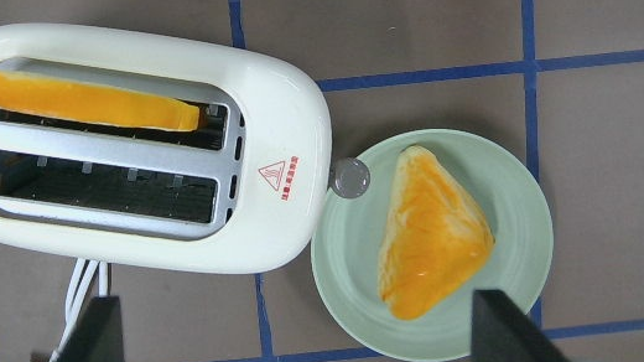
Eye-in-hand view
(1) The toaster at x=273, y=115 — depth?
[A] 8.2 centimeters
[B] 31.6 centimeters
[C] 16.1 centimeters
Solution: B
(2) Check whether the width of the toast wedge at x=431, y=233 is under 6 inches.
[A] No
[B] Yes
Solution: B
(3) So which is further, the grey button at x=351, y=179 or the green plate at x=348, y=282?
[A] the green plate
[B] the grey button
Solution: A
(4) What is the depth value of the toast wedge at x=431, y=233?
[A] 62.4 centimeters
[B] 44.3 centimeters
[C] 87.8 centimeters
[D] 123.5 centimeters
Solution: B
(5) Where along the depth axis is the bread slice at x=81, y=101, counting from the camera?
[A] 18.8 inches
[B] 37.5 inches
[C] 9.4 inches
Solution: C
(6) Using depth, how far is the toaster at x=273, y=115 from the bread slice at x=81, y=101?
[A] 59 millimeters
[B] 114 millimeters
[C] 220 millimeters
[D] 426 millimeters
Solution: B
